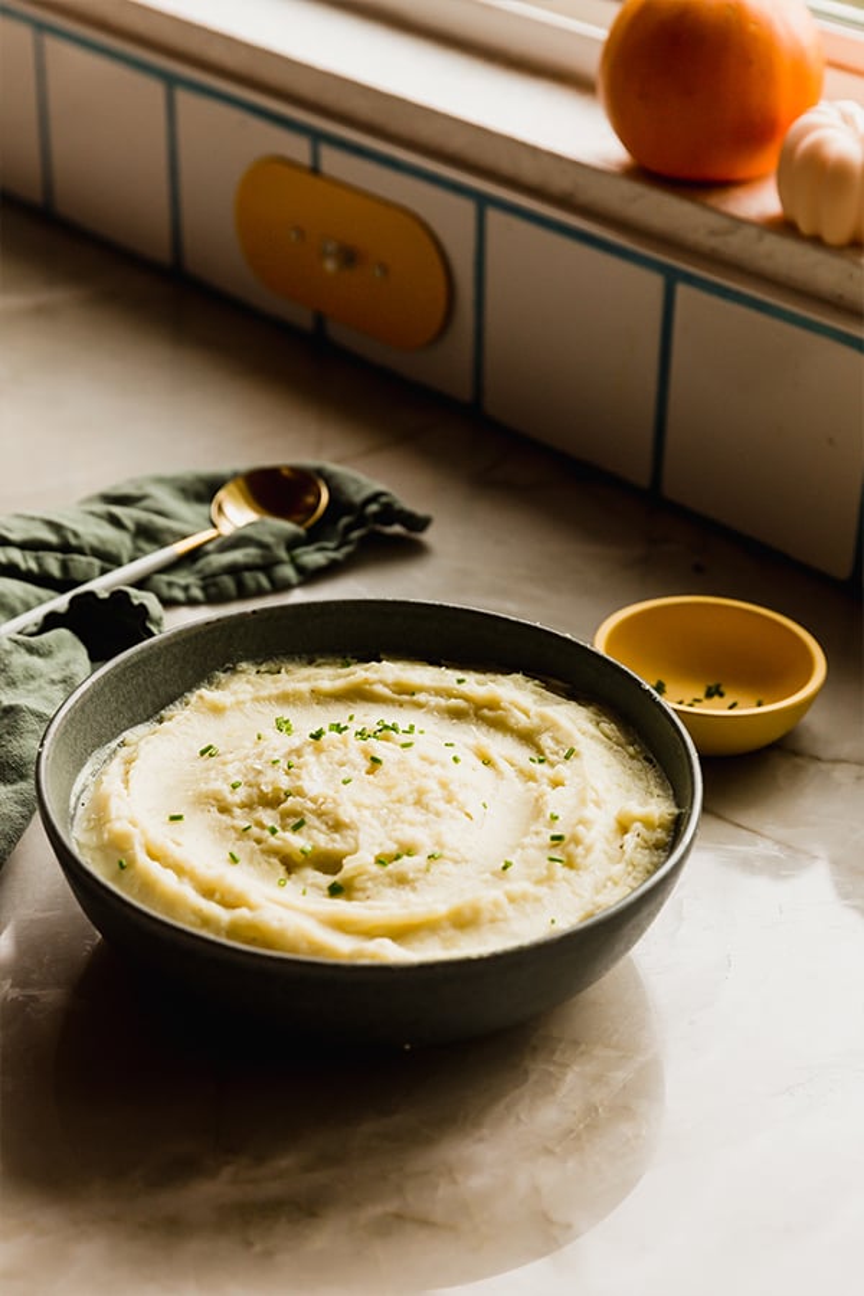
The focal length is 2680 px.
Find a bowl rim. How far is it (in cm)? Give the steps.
Location: (369, 966)
Edge pixels: (41, 788), (697, 811)
Size in pixels = sqrt((697 - 41)^2 + (811 - 788)^2) = 656 px
True size ≈ 21.1 cm
Depth = focal length * true size / size in pixels = 2680 * 21.1 / 656 = 86.2 cm
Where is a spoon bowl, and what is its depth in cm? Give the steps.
Location: (270, 497)
Edge pixels: (210, 507), (327, 490)
Size in pixels = sqrt((327 - 210)^2 + (507 - 490)^2) = 118 px
True size ≈ 5.3 cm
Depth = focal length * true size / size in pixels = 2680 * 5.3 / 118 = 120.4 cm
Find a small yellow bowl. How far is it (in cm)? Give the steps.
Location: (719, 667)
Edge pixels: (604, 621), (811, 702)
Size in pixels = sqrt((811 - 604)^2 + (702 - 621)^2) = 222 px
True size ≈ 8.9 cm
Depth = focal length * true size / size in pixels = 2680 * 8.9 / 222 = 107.4 cm
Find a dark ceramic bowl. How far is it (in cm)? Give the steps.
Location: (318, 979)
Edge pixels: (42, 795), (681, 864)
Size in pixels = sqrt((681 - 42)^2 + (864 - 795)^2) = 643 px
True size ≈ 20.5 cm
Depth = focal length * true size / size in pixels = 2680 * 20.5 / 643 = 85.4 cm
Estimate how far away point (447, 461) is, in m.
1.27
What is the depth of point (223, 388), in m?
1.33
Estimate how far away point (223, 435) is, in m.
1.28
